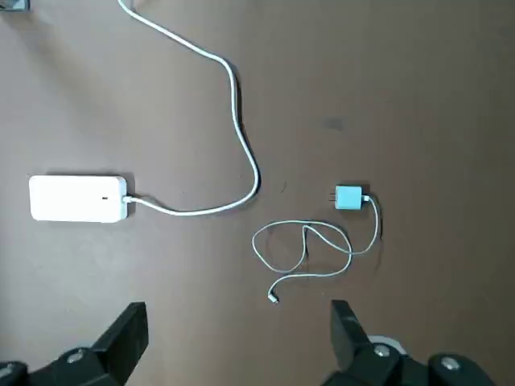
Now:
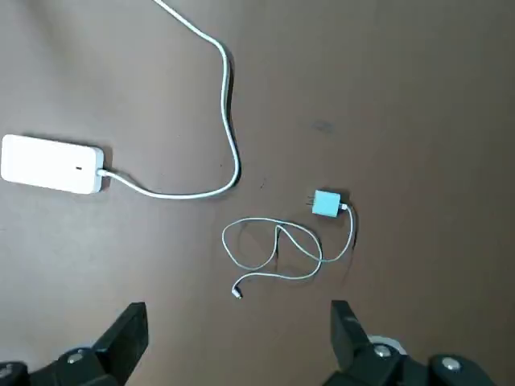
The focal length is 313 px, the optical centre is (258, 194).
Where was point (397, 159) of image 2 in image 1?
[411, 145]
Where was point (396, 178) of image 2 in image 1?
[413, 164]
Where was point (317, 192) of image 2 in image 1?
[338, 188]
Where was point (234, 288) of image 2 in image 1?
[270, 293]
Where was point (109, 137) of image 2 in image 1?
[128, 163]
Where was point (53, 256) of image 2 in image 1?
[89, 287]
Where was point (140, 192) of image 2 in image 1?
[166, 213]
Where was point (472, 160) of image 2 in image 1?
[485, 135]
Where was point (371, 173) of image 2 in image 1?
[387, 162]
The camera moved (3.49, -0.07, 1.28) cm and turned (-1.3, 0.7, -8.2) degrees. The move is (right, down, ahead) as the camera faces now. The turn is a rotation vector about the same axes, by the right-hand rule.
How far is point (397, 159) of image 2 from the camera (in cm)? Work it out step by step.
In image 1: (411, 145)
Lens distortion: small
With the camera's turn undone = (411, 145) rotated by (1.3, -0.7, 8.2) degrees = (413, 160)
Disparity in x = 413 - 397 = 16 px
Pixels from centre = 413 - 258 = 155 px
Depth = (focal length * move right - pixels from centre * move ahead) / disparity = (313 * 3.49 - 155 * 1.28) / 16 = (1092.37 - 198.4) / 16 = 893.97 / 16 = 55.9 cm
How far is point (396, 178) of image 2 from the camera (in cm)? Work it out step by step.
In image 1: (413, 164)
Lens distortion: small
With the camera's turn undone = (413, 164) rotated by (1.3, -0.7, 8.2) degrees = (412, 179)
Disparity in x = 412 - 396 = 16 px
Pixels from centre = 412 - 258 = 154 px
Depth = (focal length * move right - pixels from centre * move ahead) / disparity = (313 * 3.49 - 154 * 1.28) / 16 = (1092.37 - 197.12) / 16 = 895.25 / 16 = 56.0 cm
